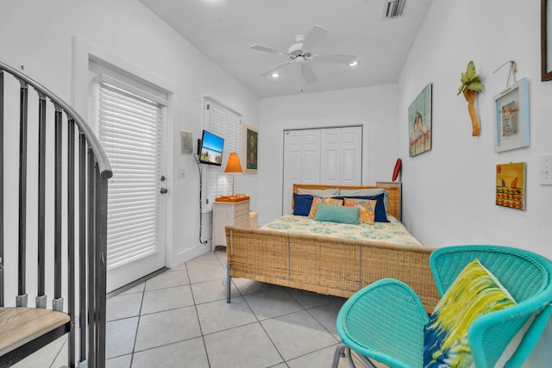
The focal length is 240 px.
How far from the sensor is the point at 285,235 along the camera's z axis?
1.96 meters

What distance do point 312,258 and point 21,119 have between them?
6.10ft

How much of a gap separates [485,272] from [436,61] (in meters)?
2.02

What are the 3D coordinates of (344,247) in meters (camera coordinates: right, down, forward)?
(0.51, 0.47, 1.81)

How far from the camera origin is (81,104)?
1.90 metres

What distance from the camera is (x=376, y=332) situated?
101 centimetres

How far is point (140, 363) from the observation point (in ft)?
4.74

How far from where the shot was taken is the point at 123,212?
2389 millimetres

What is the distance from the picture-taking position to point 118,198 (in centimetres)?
233

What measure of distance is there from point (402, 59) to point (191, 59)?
115 inches

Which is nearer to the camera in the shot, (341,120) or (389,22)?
(389,22)

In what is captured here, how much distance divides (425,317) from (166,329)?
1657mm

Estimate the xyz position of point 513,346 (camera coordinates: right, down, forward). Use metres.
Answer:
(0.78, 0.53, 0.80)

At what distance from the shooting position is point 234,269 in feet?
7.17

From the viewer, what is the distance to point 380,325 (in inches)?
41.0

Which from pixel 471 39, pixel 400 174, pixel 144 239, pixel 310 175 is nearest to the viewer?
pixel 471 39

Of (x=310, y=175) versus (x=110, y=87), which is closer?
(x=110, y=87)

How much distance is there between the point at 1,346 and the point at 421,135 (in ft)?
10.8

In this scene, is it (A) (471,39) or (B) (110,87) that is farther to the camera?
(B) (110,87)

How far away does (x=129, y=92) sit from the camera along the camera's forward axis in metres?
2.39

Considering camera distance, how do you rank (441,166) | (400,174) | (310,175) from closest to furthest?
1. (441,166)
2. (400,174)
3. (310,175)

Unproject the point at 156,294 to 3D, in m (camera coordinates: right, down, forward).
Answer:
(-1.11, 1.02, 2.27)

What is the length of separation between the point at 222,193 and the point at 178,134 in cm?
130
